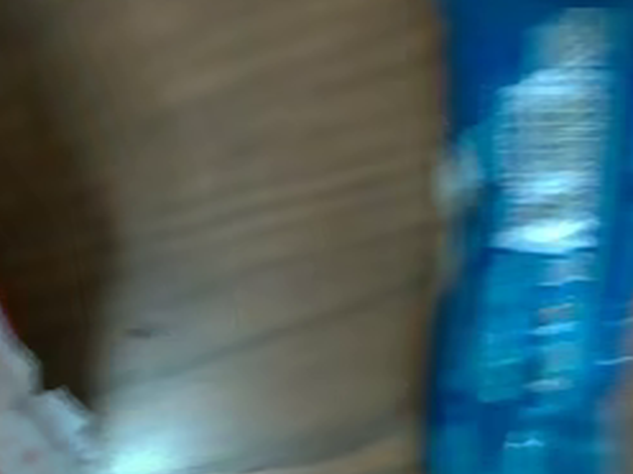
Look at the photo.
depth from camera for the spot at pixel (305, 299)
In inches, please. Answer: 8.2in
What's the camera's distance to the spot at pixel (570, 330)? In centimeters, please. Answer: 18.9cm
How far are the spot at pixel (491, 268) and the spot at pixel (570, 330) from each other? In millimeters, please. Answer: 22mm
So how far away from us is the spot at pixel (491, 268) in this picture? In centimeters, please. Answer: 19.1cm
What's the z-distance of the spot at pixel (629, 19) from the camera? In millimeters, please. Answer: 181mm
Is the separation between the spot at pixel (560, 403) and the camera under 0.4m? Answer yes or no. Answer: Yes
